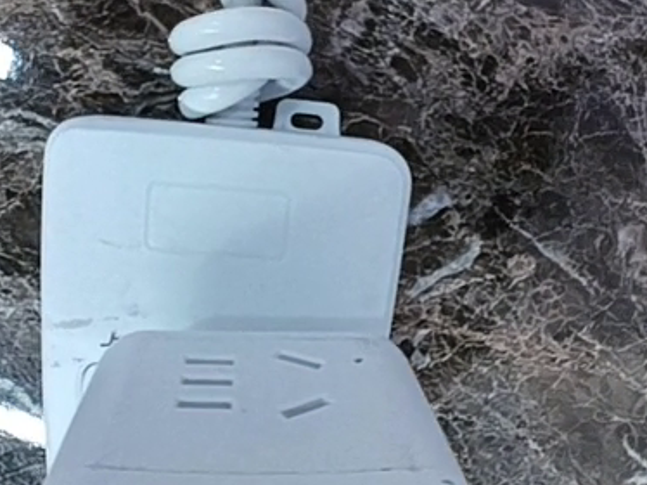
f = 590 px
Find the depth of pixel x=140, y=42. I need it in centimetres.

13.9

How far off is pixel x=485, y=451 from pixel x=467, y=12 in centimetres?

12.4

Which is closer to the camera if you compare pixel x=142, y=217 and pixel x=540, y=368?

pixel x=142, y=217

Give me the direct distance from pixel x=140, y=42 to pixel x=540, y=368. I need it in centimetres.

14.2

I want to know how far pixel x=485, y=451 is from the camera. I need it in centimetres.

16.8

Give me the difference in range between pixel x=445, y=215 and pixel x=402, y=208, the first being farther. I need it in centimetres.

3.1

